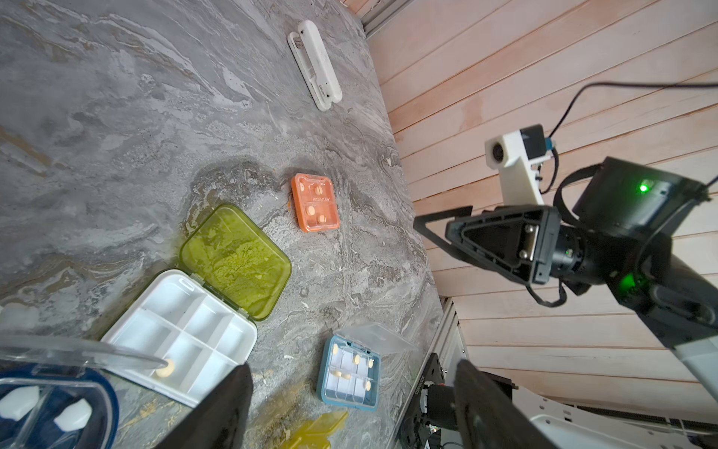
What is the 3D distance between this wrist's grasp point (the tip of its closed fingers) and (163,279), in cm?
16.1

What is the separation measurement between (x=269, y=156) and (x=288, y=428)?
0.895 ft

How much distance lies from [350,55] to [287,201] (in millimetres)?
374

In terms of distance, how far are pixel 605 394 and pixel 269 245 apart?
843mm

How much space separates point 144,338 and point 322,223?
0.20m

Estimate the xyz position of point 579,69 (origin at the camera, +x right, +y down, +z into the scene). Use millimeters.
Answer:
(453, -300, 501)

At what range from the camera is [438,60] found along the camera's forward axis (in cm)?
61.8

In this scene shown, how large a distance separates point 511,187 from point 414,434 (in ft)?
1.29

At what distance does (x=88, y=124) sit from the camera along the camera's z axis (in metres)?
0.17

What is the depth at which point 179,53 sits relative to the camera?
234mm

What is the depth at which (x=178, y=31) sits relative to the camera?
0.24 meters

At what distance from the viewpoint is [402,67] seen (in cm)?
66.2

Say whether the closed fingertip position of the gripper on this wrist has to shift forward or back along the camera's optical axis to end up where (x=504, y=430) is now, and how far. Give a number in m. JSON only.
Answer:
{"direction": "back", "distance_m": 0.031}

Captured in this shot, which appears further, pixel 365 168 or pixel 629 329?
pixel 629 329

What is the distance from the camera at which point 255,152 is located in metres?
0.28

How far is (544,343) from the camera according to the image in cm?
63.9

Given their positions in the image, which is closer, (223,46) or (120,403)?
(120,403)

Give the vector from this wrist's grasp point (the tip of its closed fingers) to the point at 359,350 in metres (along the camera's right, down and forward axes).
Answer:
(0.009, 0.101, 0.241)

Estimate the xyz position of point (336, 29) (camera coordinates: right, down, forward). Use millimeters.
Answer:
(-31, -363, 488)

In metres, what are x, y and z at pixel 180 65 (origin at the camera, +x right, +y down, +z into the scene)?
(-0.160, -0.143, 0.234)

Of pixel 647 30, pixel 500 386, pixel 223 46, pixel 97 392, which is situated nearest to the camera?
pixel 97 392

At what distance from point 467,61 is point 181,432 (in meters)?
0.74

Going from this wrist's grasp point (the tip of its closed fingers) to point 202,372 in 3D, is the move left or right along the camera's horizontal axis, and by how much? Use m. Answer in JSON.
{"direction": "left", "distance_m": 0.111}

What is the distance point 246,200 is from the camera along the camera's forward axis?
0.26 meters

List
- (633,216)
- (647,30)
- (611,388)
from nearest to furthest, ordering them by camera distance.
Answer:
(633,216), (647,30), (611,388)

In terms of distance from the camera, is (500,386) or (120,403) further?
(500,386)

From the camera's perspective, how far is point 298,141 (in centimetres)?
34.2
